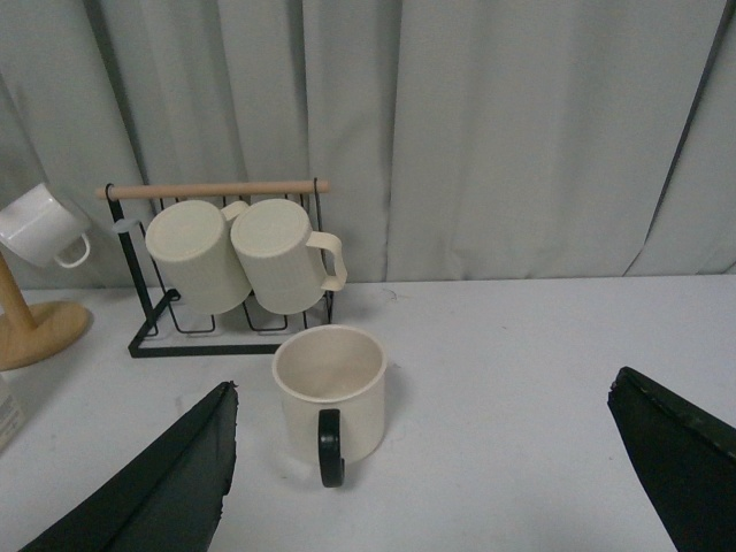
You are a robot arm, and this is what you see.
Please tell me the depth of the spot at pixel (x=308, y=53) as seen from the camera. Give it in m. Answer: It's roughly 0.443 m from the lens.
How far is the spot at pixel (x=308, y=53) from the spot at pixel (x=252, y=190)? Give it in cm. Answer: Looks like 14.5 cm.
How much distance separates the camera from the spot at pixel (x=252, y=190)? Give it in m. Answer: Maybe 0.469 m.
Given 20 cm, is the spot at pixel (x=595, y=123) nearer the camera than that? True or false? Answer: false
